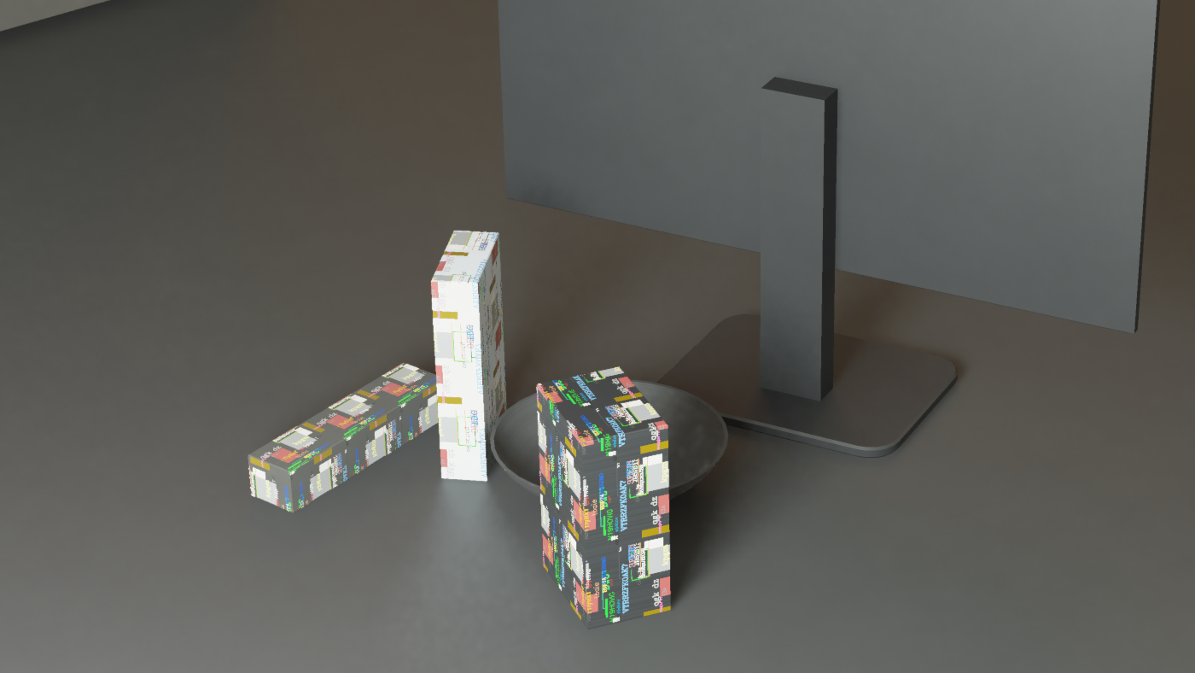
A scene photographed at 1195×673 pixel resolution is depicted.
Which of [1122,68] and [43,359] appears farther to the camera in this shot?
[43,359]

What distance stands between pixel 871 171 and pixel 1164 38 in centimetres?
87.3

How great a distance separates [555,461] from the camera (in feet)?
7.322

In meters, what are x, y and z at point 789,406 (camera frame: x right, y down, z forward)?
(0.158, 0.057, 2.502)

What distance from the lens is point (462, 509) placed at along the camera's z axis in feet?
7.841

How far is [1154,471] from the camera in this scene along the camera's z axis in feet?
7.930

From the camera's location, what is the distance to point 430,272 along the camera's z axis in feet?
9.026

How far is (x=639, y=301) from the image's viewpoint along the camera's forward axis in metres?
2.692

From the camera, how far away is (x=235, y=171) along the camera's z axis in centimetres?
295.1

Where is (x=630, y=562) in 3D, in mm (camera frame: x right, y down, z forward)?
(24, 165, 2223)

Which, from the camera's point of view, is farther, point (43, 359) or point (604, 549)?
point (43, 359)

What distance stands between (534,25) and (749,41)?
19.7 cm

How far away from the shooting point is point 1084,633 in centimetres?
221.8

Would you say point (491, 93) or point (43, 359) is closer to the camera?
point (43, 359)

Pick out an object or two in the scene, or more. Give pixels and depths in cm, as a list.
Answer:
- monitor [847, 171]: 243.0 cm

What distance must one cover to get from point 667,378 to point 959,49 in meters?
0.399

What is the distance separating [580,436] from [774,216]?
0.362 meters

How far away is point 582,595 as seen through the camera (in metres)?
2.232
